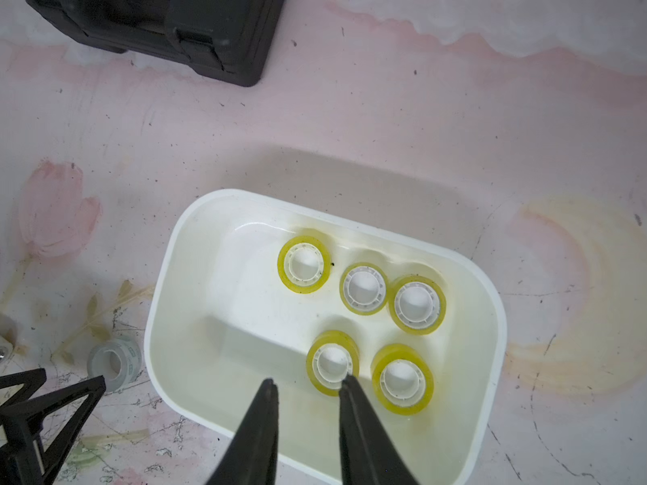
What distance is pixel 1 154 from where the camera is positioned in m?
0.30

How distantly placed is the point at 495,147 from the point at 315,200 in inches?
6.54

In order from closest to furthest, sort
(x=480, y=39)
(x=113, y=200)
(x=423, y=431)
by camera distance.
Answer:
(x=423, y=431) → (x=480, y=39) → (x=113, y=200)

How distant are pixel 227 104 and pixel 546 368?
37.2 cm

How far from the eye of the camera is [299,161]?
268 mm

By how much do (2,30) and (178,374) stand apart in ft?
1.51

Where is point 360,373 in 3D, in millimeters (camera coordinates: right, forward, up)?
(33, 252, -111)

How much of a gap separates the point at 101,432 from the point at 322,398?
242 millimetres

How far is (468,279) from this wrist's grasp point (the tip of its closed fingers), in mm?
149

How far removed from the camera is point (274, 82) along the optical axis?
10.78 inches

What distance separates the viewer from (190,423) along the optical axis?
26.8cm

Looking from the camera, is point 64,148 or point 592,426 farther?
point 64,148

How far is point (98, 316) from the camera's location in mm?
281

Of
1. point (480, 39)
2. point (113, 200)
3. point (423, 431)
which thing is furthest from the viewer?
point (113, 200)

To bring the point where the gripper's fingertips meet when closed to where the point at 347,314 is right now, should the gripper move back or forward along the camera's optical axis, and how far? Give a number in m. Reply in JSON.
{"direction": "forward", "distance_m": 0.160}

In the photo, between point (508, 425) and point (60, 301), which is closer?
point (508, 425)

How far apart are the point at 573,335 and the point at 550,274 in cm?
4.9

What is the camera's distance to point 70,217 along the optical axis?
290 mm

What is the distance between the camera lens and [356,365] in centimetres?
23.9

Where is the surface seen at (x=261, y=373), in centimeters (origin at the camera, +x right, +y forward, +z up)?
(-6.1, 26.0, -11.7)

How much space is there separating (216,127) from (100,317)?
0.23 metres

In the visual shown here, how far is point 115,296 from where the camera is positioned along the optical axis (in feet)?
0.92

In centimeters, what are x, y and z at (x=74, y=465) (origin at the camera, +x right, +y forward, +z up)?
(-26.8, 27.6, -22.4)

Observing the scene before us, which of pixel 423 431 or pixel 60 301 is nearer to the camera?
pixel 423 431

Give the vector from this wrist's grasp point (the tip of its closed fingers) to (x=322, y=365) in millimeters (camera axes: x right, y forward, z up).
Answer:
(4, 159, -57)

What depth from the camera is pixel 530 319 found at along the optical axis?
0.797ft

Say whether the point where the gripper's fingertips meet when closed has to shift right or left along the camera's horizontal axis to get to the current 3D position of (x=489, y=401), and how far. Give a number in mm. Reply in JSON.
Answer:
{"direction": "right", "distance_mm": 111}
